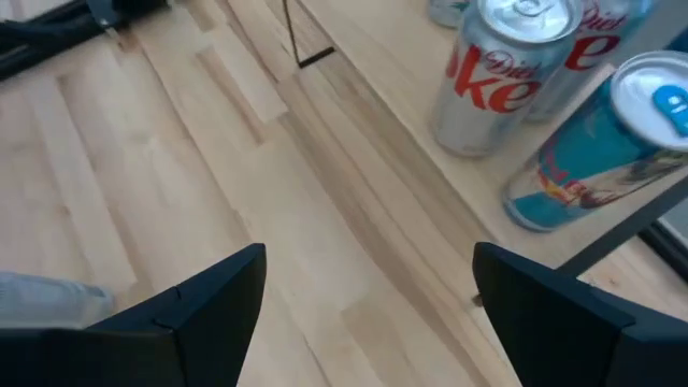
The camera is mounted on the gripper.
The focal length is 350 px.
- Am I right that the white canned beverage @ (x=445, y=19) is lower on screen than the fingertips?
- No.
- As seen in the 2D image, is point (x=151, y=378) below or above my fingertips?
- In the 2D image, point (x=151, y=378) is below the fingertips.
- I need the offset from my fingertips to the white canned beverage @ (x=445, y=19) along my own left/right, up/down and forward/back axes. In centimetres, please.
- Expressed in the hand's own frame, the displacement to the white canned beverage @ (x=445, y=19) is 8.9 centimeters right, 9.7 centimeters up and 27.8 centimeters forward.
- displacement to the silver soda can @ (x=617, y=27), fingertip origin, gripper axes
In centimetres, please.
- From the current fingertip position, the silver soda can @ (x=617, y=27) is reached by moving 15.4 centimeters right, 7.7 centimeters up and 13.3 centimeters forward.
